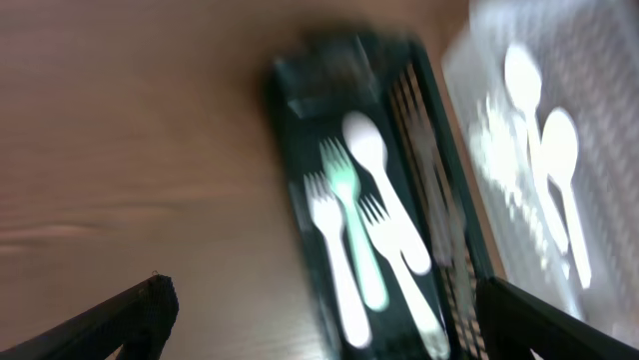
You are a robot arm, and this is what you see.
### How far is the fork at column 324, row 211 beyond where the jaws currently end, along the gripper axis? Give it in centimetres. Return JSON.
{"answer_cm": 18.9}

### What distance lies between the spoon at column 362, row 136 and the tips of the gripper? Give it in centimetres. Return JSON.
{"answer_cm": 23.5}

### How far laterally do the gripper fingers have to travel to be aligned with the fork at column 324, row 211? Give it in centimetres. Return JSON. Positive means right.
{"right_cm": 0.4}

